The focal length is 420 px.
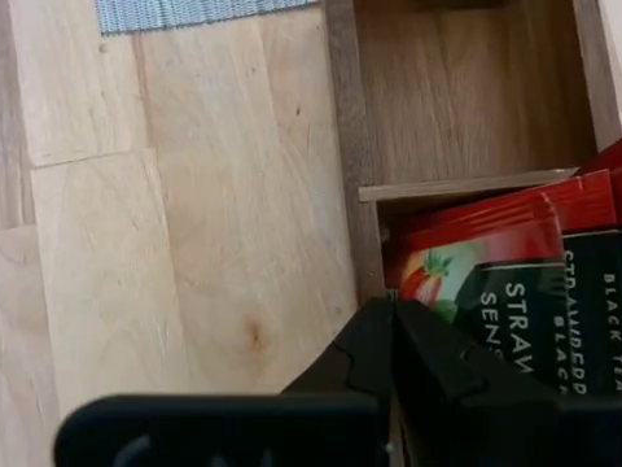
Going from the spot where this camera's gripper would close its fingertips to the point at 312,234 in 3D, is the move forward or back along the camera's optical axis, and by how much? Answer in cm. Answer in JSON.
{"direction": "forward", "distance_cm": 4.7}

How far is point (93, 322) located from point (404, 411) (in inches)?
4.77

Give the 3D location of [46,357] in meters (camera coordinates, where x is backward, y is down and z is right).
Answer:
(-0.158, 0.045, -0.095)

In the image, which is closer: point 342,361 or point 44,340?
point 342,361

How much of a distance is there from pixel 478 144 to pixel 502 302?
0.070 m

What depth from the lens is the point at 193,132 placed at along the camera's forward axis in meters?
0.160

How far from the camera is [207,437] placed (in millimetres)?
36

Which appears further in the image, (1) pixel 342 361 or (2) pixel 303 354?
(2) pixel 303 354

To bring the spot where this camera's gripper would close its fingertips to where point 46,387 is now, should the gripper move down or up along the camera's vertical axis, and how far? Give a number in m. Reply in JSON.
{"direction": "down", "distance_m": 0.036}

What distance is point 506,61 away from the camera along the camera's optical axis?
147 millimetres

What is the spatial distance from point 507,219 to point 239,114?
0.344ft

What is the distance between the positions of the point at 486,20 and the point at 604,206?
0.316ft

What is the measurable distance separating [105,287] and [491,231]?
134 mm

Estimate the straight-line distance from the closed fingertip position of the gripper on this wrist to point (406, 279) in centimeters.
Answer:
0.9

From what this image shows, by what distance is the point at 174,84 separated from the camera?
6.37 inches

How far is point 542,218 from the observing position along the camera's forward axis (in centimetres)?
9.4

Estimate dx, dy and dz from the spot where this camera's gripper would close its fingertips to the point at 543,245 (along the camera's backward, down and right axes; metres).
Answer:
(0.015, -0.016, 0.034)

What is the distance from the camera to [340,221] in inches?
6.08

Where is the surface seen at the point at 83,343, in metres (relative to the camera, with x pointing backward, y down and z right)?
(-0.157, 0.040, -0.081)

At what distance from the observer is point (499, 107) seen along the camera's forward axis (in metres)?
0.145

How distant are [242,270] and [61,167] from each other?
7.8cm

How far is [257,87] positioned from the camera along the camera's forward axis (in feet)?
0.524

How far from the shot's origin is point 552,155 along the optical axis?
137 millimetres

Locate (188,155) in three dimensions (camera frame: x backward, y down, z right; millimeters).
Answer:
(-160, -29, -45)
